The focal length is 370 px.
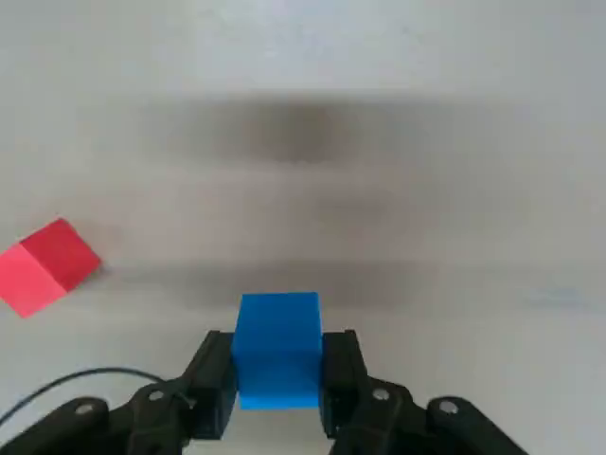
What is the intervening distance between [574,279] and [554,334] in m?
0.043

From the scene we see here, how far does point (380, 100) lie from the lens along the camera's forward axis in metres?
0.187

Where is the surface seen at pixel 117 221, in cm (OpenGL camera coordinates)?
(-11.1, 0.6, -21.5)

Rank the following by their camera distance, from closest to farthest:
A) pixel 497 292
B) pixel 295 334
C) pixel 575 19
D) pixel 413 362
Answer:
1. pixel 295 334
2. pixel 575 19
3. pixel 497 292
4. pixel 413 362

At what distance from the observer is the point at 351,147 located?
0.196m

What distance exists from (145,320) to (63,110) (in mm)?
135

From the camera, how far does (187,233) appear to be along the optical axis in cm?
21.7

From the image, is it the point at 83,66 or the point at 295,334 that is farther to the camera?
the point at 83,66

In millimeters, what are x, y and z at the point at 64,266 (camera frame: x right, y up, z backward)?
(-134, -20, -201)

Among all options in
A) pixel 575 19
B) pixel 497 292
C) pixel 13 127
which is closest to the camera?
pixel 575 19

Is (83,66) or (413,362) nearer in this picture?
(83,66)

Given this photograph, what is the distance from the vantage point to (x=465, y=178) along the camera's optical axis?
0.202 m

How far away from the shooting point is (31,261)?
187 millimetres

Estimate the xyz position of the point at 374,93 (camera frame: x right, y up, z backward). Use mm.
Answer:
(35, 70, -185)

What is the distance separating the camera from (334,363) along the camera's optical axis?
0.392 ft

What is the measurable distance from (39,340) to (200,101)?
0.668 ft

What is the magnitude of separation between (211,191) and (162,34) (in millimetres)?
81

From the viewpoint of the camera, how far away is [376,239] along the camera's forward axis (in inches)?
8.55

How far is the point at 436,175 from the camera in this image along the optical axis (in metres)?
0.202

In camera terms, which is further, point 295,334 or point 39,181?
point 39,181

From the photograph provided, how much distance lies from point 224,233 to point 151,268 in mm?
54

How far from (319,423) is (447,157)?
0.703ft

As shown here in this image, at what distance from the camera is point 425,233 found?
0.706ft
